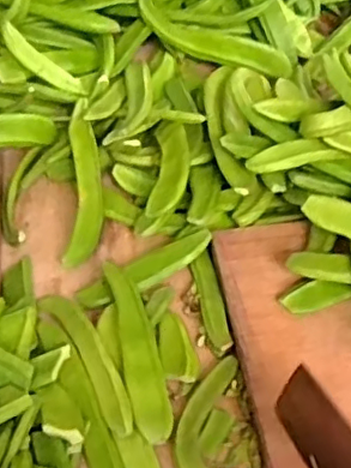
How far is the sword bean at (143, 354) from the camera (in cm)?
59.9
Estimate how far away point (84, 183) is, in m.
0.715
